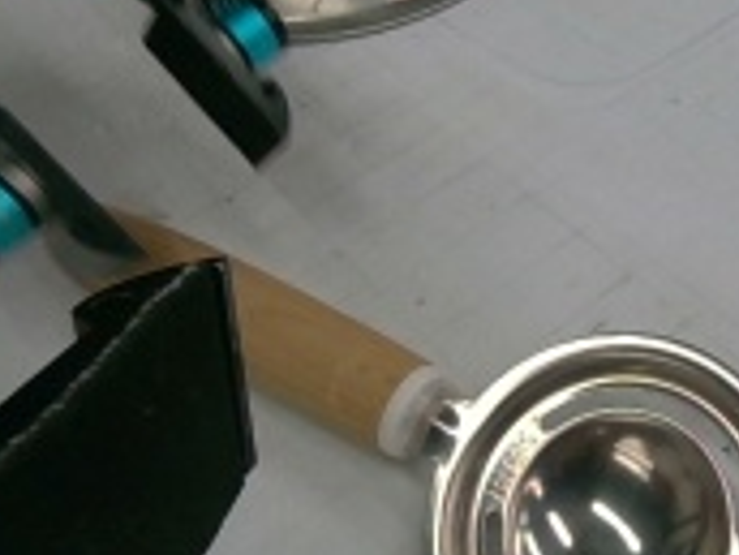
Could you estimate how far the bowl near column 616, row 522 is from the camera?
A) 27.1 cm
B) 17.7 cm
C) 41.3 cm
B
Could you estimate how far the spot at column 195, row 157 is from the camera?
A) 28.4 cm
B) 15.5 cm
A
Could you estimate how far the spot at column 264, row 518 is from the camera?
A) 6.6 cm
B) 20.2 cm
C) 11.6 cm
B
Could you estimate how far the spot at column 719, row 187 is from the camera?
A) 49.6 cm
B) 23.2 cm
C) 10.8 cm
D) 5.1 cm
B
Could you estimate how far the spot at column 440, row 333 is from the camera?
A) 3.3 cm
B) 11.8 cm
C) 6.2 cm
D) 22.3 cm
D
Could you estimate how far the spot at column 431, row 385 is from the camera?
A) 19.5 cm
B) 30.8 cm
A
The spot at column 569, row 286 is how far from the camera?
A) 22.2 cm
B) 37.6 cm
A
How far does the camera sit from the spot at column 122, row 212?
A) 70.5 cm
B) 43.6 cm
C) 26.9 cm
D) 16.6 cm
C
